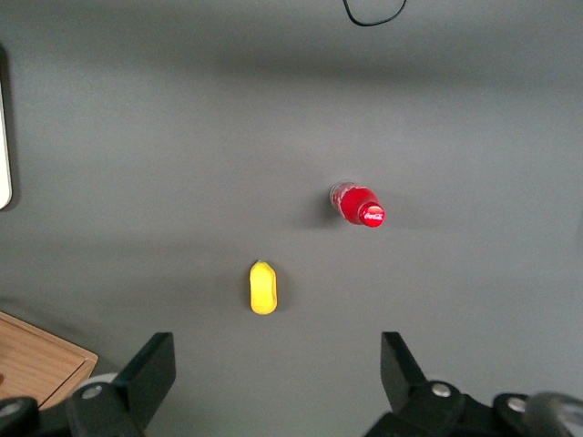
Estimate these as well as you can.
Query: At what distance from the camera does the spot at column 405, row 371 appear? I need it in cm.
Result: Around 11.2 cm
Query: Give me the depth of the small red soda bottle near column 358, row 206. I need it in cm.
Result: Around 45.5 cm
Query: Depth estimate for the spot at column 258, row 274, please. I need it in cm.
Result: Around 57.2 cm
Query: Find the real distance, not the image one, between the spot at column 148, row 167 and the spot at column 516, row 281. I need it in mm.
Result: Around 663 mm
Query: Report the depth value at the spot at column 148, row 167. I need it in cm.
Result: Around 57.8 cm
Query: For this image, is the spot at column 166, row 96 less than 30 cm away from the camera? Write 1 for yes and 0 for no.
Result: 0
